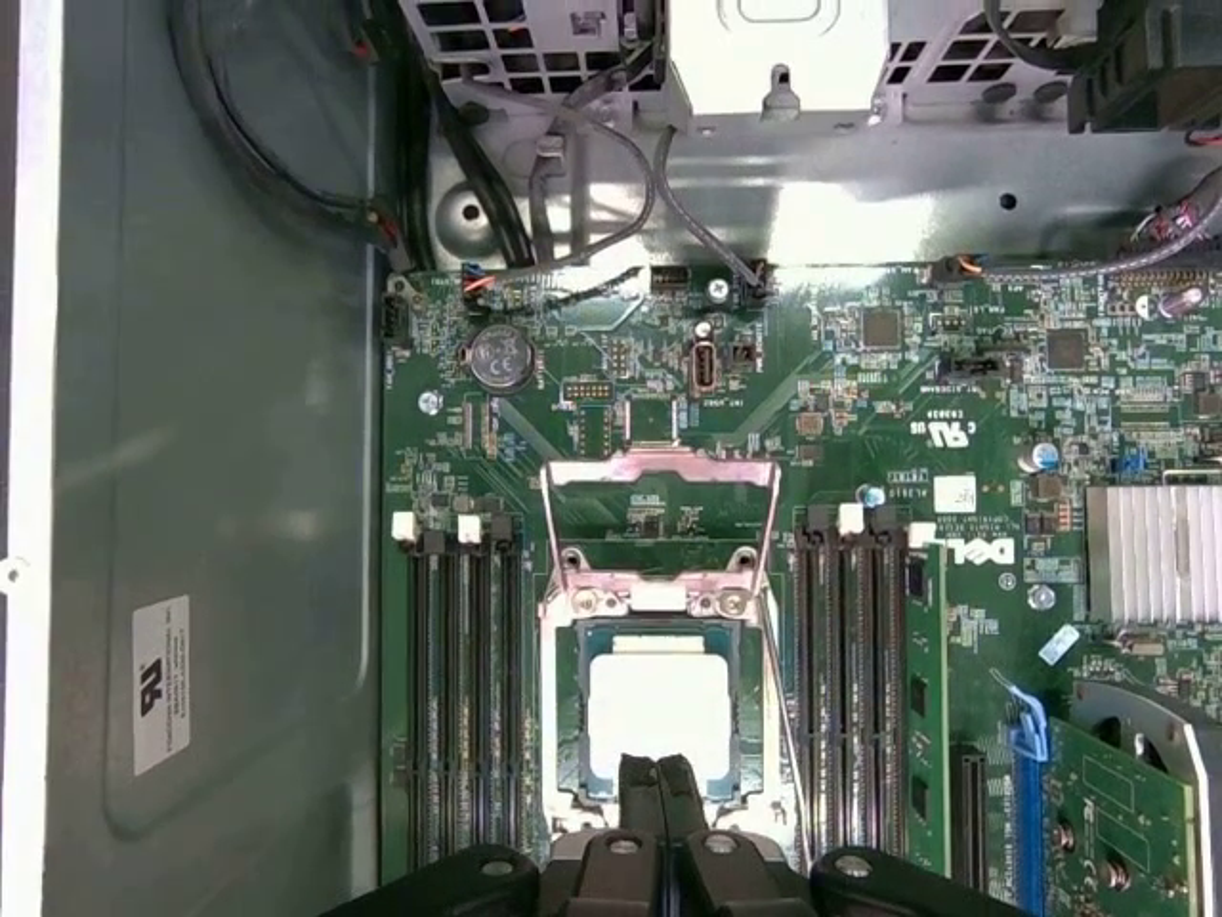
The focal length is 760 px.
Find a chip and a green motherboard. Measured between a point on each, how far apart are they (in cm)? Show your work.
Chip: pixel (1066, 342), depth: about 23.9 cm
Green motherboard: pixel (898, 457), depth: about 24.1 cm
Gap in the image plane: about 6.5 cm
Depth gap = 24.1 - 23.9 = 0.2 cm
Straight-line distance = sqrt(gap in the image plane^2 + depth gap^2) = sqrt(6.5^2 + 0.2^2) = 6.5 cm
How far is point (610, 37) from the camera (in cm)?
22.5
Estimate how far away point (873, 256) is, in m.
0.26
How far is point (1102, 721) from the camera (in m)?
0.20
